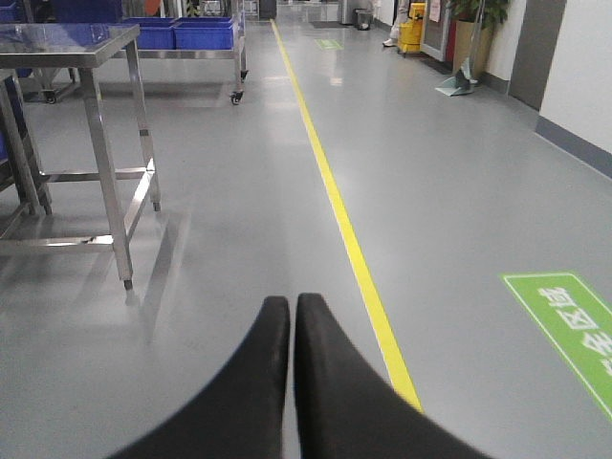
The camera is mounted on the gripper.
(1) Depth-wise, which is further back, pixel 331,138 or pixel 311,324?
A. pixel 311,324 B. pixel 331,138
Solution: B. pixel 331,138
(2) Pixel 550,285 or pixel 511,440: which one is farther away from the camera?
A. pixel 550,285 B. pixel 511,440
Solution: A. pixel 550,285
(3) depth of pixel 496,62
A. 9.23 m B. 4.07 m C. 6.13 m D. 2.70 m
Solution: B. 4.07 m
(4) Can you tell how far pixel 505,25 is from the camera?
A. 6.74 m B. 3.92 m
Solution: B. 3.92 m
